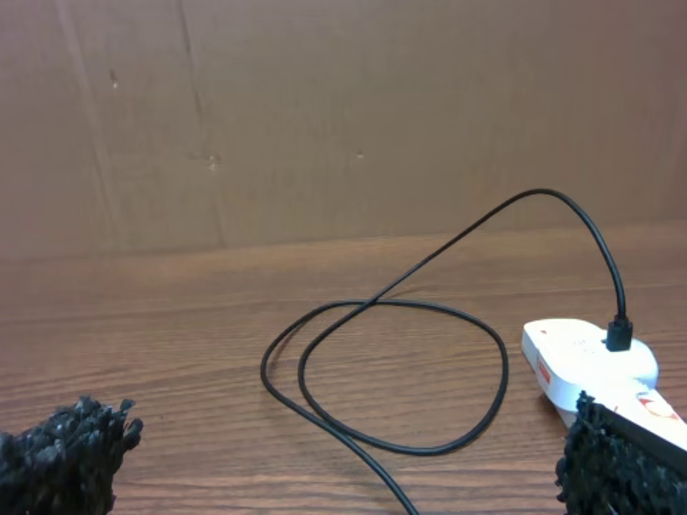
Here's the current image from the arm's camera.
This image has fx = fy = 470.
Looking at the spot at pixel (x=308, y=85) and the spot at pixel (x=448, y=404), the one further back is the spot at pixel (x=308, y=85).
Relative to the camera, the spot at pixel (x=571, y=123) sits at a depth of 56.4 cm.
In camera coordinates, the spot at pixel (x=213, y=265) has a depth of 59.0 cm.
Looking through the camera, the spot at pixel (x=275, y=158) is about 59.3 cm away.
